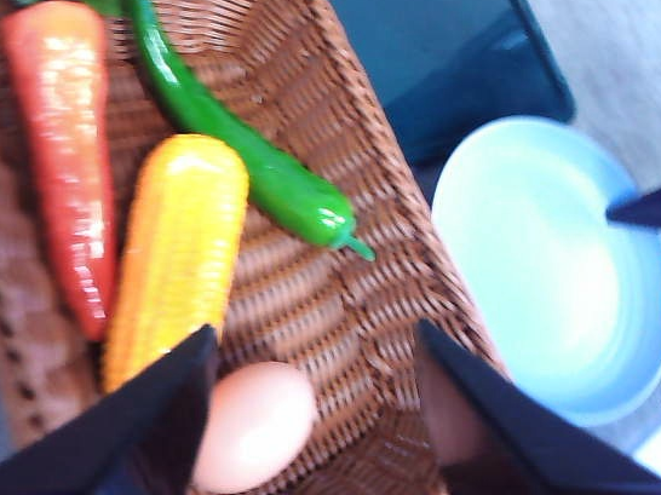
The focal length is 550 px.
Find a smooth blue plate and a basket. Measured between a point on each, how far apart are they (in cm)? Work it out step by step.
Smooth blue plate: at (572, 289), depth ≈ 40.0 cm
Basket: at (252, 22), depth ≈ 32.3 cm
Difference across the image ≈ 27.8 cm
Depth difference = 40.0 − 32.3 = 7.7 cm
Straight-line distance = √(difference across the image² + depth difference²) = √(27.8² + 7.7²) = 28.8 cm
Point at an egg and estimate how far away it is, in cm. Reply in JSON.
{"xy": [263, 415], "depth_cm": 22.6}
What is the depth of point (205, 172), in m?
0.237
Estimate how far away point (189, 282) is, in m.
0.221
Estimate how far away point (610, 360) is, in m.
0.385
